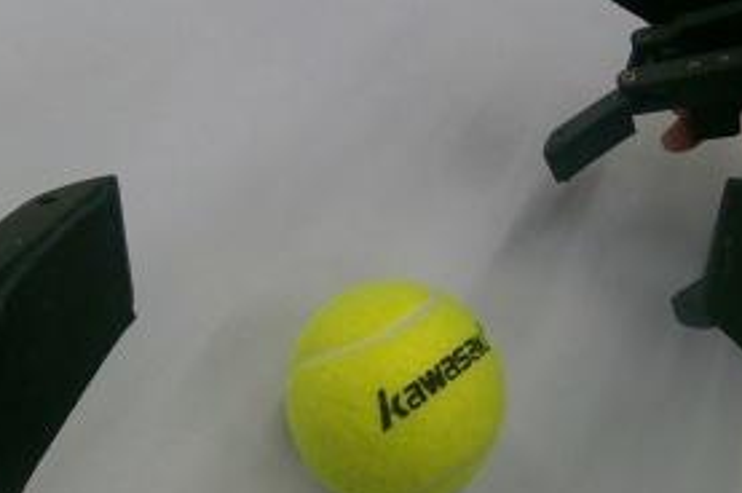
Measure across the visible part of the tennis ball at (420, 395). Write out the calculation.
Physical size ~ 6.0 cm
Edges: (287, 395), (502, 395)
Apparent size = 502 - 287 = 215 px
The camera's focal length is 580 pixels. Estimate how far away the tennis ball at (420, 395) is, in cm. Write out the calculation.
Depth = focal length * physical size / apparent size = 580 * 6.0 / 215 = 16.2 cm
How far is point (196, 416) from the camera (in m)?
0.19
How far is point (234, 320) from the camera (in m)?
0.21
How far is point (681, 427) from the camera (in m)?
0.24
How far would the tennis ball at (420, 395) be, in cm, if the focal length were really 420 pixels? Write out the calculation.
Depth = focal length * physical size / apparent size = 420 * 6.0 / 215 = 11.7 cm
